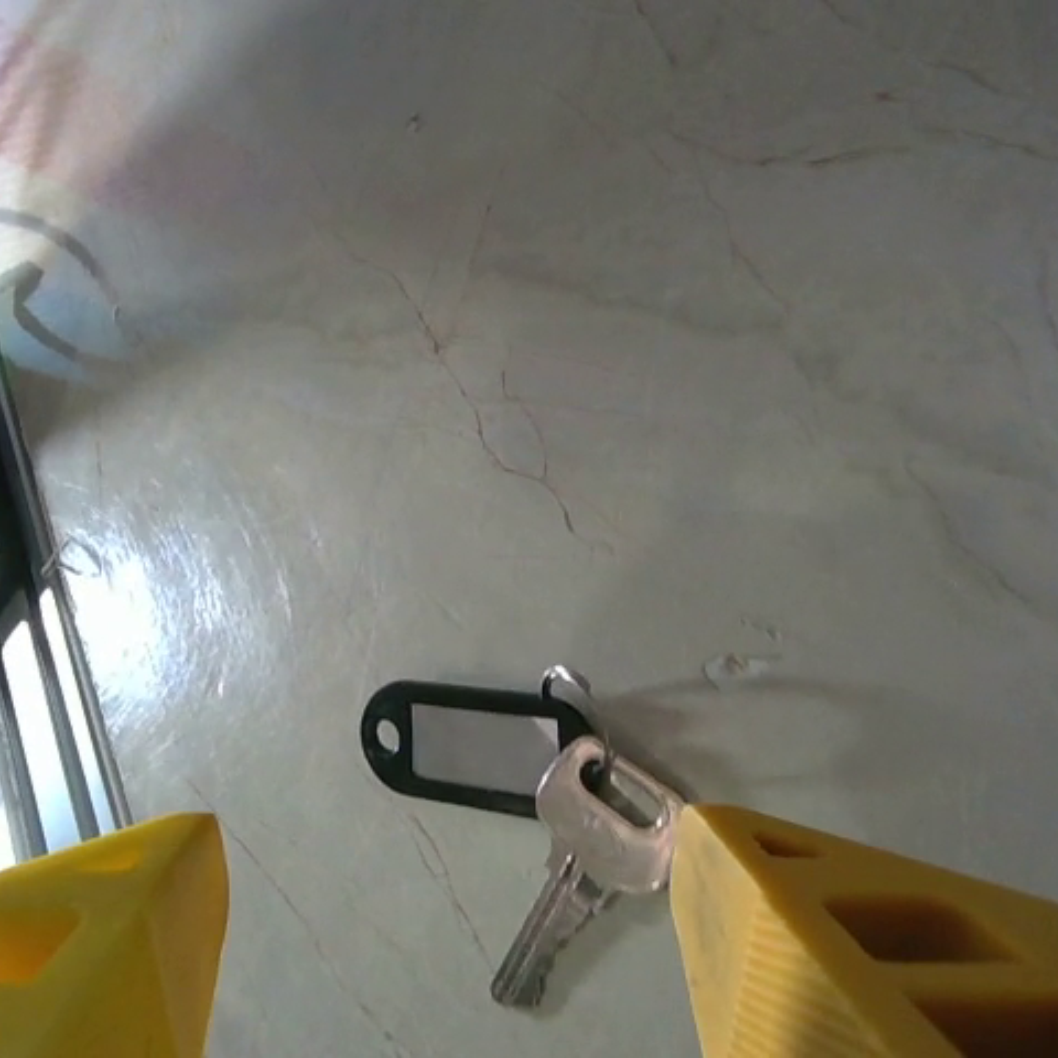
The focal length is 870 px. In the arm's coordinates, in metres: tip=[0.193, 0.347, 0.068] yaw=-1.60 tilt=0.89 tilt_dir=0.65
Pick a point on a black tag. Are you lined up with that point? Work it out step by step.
Black tag: pixel (455, 746)
Spot straight below the gripper: (671, 803)
Gap right in the image ≈ -0.042 m
Gap up in the image ≈ 0.008 m
Image right, in the arm's axes = (cos(yaw), sin(yaw)) = (cos(-1.60), sin(-1.60)) = (-0.029, -1.000)
Image up, in the arm's axes = (-sin(yaw), cos(yaw)) = (1.000, -0.029)
Move = gap right × image right + gap up × image up = -0.042 × (-0.029, -1.000) + 0.008 × (1.000, -0.029) = (0.009, 0.042) m
Goal = tip + move = (0.193, 0.347) + (0.009, 0.042) = (0.202, 0.389) m
Distance to move = √(0.009² + 0.042²) = 0.043 m
Lined up (within 0.02 m)? 0.043 ≥ 0.02, so no
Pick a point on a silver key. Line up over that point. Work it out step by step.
Silver key: pixel (587, 865)
Spot straight below the gripper: (671, 803)
Gap right in the image ≈ -0.016 m
Gap up in the image ≈ -0.011 m
Image right, in the arm's axes = (cos(yaw), sin(yaw)) = (cos(-1.60), sin(-1.60)) = (-0.029, -1.000)
Image up, in the arm's axes = (-sin(yaw), cos(yaw)) = (1.000, -0.029)
Move = gap right × image right + gap up × image up = -0.016 × (-0.029, -1.000) + (-0.011) × (1.000, -0.029) = (-0.011, 0.016) m
Goal = tip + move = (0.193, 0.347) + (-0.011, 0.016) = (0.182, 0.363) m
Distance to move = √((-0.011)² + 0.016²) = 0.019 m
Lined up to begin with (within 0.02 m)? 0.019 < 0.02, so yes
